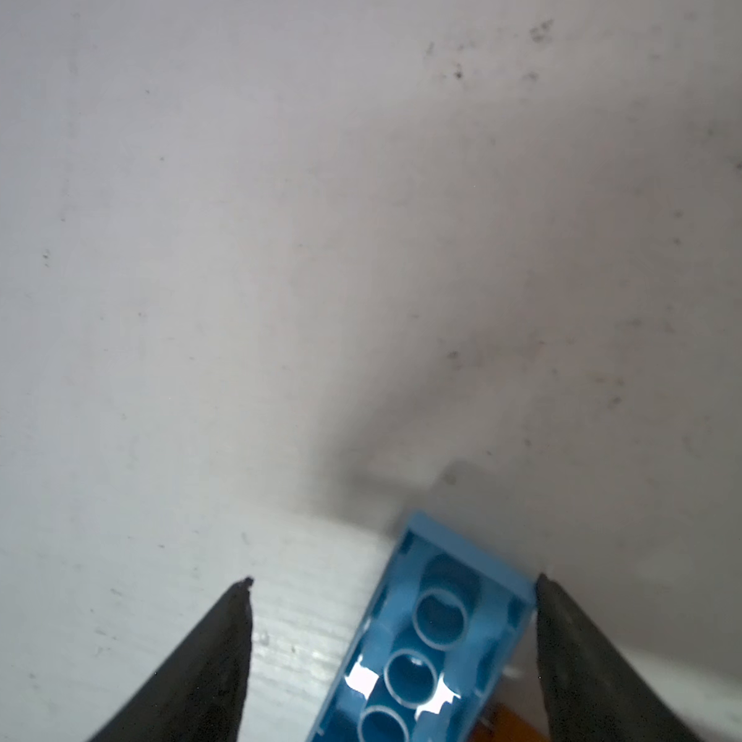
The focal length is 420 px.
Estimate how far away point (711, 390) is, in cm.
9.1
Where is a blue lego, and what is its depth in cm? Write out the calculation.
Position in the image: (452, 606)
Endpoints: (360, 624), (493, 689)
Span in the image = sqrt((493 - 360)**2 + (689 - 624)**2) = 148 px
Physical span ~ 3.1 cm
Depth = focal length * physical span / span in the image = 420 * 3.1 / 148 = 8.8 cm
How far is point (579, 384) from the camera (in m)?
0.097
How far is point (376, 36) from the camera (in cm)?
10.7
